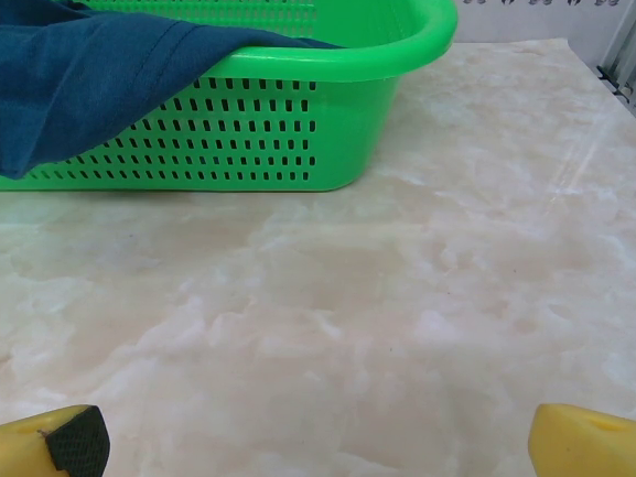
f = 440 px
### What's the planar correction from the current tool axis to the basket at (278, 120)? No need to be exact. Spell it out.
left by two centimetres; up by four centimetres

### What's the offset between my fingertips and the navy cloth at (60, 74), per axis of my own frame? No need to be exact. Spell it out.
left by nine centimetres; up by seven centimetres; forward by ten centimetres

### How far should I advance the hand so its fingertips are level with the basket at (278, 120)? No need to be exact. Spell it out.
fifteen centimetres

